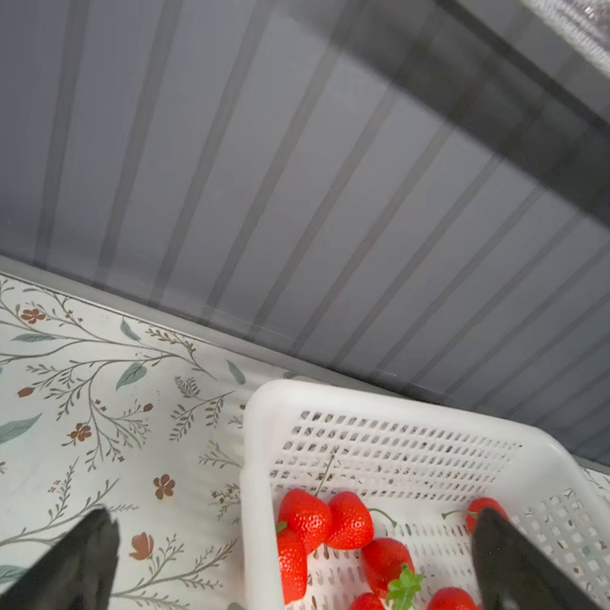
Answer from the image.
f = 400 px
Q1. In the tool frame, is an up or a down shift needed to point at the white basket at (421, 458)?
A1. For pointing at the white basket at (421, 458), the required vertical shift in the tool frame is down.

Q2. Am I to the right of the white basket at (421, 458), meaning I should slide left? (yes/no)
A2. no

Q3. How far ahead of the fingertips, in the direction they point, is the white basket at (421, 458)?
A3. Along the tool axis, the white basket at (421, 458) sits beyond the tool tip by 19.2 centimeters.

